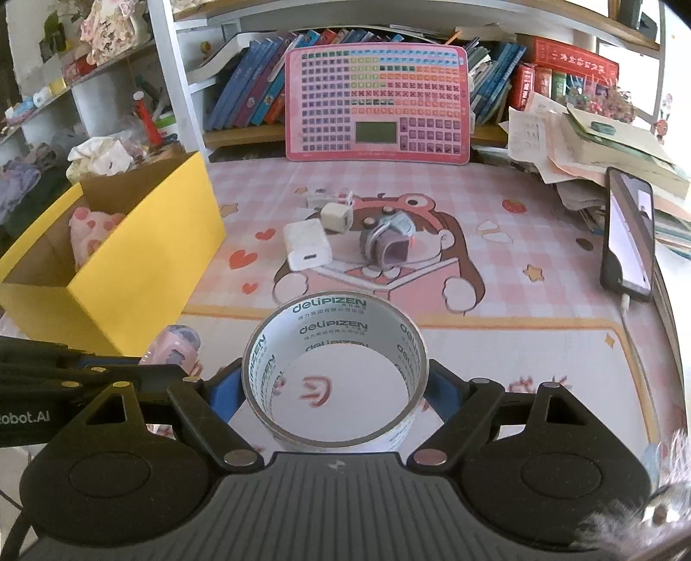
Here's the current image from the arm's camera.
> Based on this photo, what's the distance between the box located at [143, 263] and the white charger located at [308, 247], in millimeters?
Best guess: 160 millimeters.
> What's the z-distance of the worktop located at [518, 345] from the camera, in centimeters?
It's about 24.3 centimeters away.
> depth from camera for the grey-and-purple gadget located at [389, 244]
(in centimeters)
The grey-and-purple gadget located at [389, 244] sits about 30.2 centimeters away.
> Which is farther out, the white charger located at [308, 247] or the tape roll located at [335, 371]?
The white charger, it's more distant.
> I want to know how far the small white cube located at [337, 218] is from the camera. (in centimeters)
I'd estimate 36.3 centimeters.
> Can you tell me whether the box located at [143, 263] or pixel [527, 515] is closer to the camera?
Should be pixel [527, 515].
